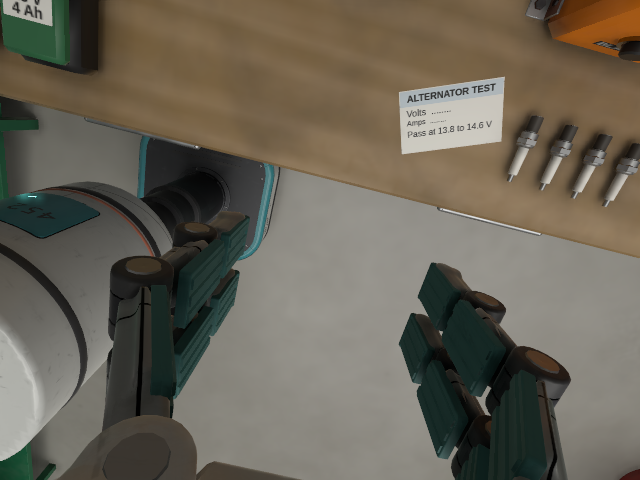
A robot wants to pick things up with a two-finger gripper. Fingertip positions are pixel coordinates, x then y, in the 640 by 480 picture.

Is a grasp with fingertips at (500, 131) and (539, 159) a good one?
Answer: Yes

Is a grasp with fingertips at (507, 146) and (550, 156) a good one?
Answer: No

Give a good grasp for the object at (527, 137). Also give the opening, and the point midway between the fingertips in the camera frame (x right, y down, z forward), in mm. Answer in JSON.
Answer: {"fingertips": [[504, 143], [532, 153]], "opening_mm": 39, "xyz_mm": [255, -117, 426]}

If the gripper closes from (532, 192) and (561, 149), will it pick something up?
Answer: No

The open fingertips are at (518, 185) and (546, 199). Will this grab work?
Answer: No

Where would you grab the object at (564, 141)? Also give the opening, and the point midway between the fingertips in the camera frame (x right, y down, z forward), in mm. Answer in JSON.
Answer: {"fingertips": [[536, 157], [571, 155]], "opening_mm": 43, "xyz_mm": [301, -107, 428]}

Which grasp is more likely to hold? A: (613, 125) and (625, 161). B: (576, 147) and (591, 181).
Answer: B

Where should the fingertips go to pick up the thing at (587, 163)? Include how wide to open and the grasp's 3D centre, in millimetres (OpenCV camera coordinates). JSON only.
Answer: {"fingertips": [[569, 161], [596, 171]], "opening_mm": 39, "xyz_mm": [341, -95, 430]}

